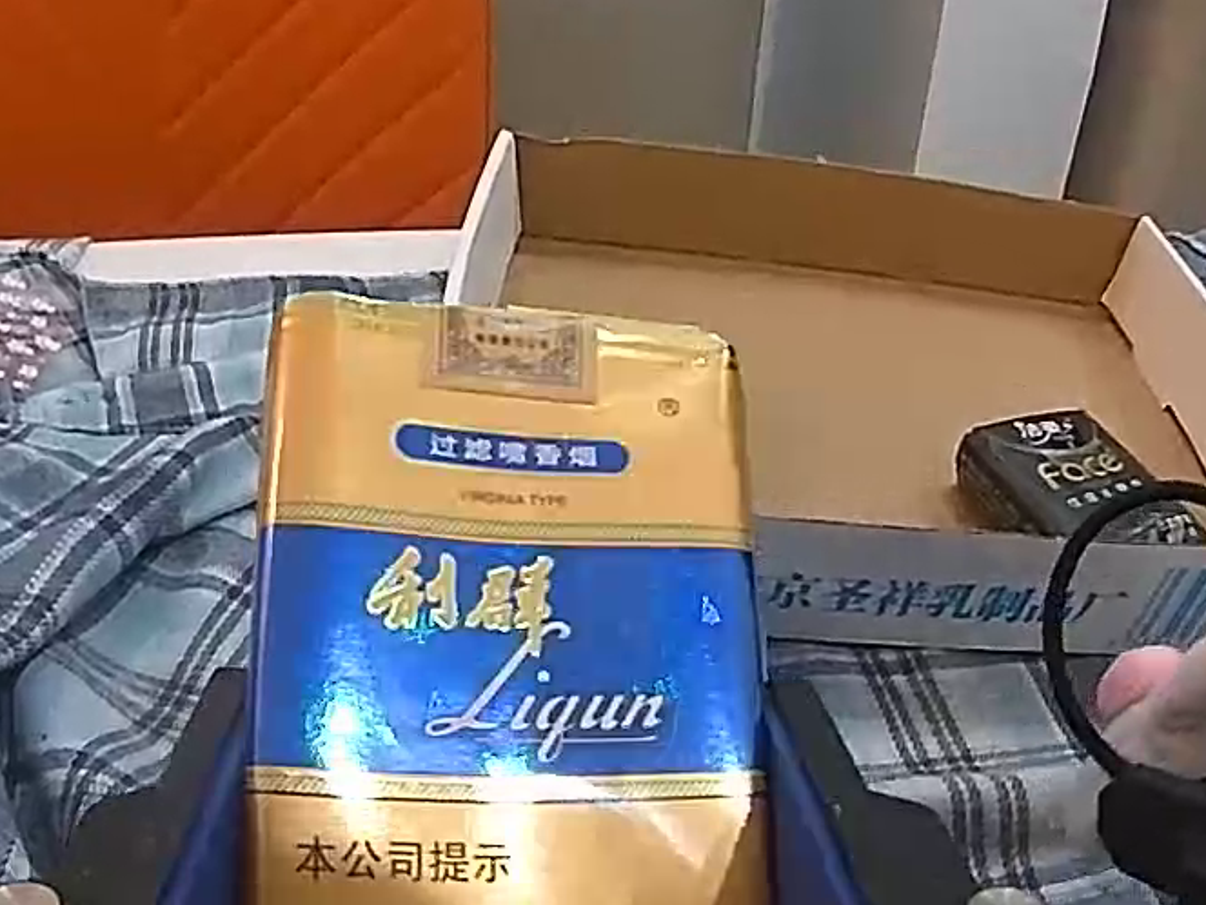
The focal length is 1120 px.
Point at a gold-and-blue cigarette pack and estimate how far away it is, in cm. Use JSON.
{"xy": [509, 800], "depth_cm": 10.2}
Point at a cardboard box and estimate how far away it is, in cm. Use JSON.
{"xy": [883, 308], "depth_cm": 36.5}
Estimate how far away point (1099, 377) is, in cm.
34.1
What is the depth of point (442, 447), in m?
0.116
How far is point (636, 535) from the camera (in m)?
0.116
